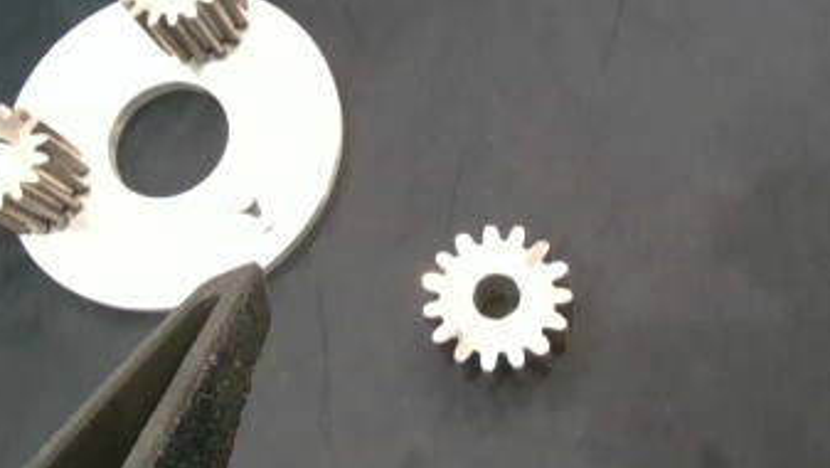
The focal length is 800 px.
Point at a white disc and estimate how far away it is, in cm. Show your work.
Location: (139, 250)
Edge pixels: (81, 158), (340, 149)
Span in the image = sqrt((340 - 81)^2 + (158 - 149)^2) = 259 px
Physical span: about 10.5 cm
Distance = focal length * physical span / span in the image = 800 * 10.5 / 259 = 32.4 cm
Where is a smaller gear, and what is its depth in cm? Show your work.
Location: (501, 306)
Edge pixels: (427, 302), (570, 302)
Span in the image = 570 - 427 = 143 px
Physical span: about 4.8 cm
Distance = focal length * physical span / span in the image = 800 * 4.8 / 143 = 26.9 cm
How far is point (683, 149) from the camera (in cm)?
30.6
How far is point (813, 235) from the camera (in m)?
0.294
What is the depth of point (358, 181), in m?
0.314
